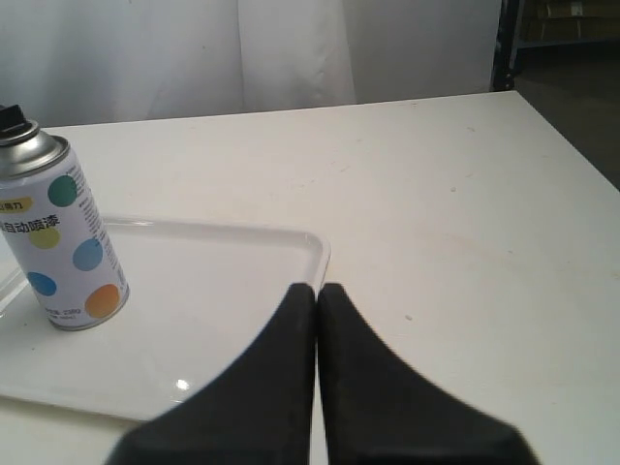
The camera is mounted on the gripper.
sideways offset of the tray seen at x=207, y=283 from fingertips = left 3.2 inches
lateral correction for the can seen at x=52, y=228 = left
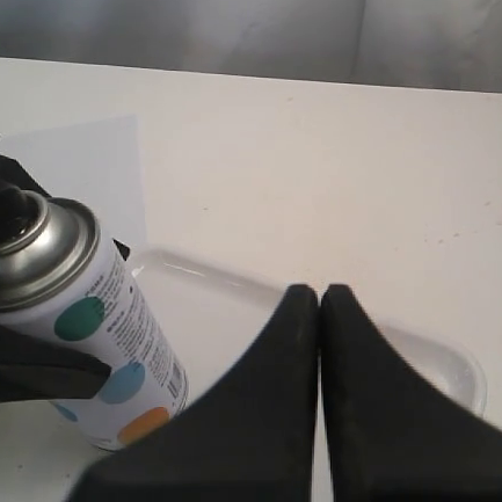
sideways offset of the can seen at x=55, y=284 from fingertips = left 3.5 inches
lateral correction for the tray seen at x=8, y=452 = left
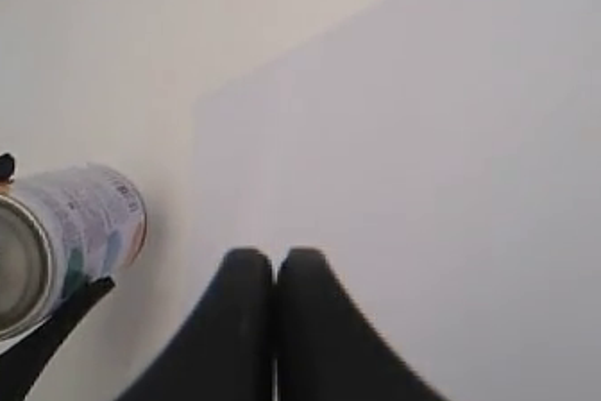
sideways offset of the paper seen at x=490, y=147 from fingertips = right 3.3 inches
